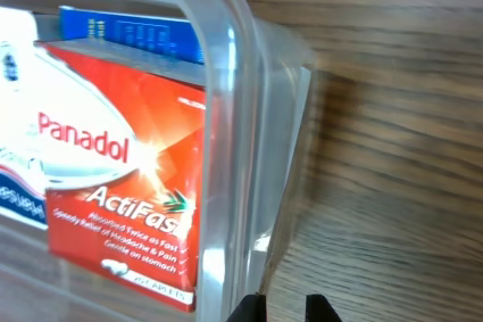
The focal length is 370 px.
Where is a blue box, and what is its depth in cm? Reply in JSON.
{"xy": [128, 29], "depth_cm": 14.0}
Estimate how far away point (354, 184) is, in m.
0.17
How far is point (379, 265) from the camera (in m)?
0.18
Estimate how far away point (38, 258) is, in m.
0.27
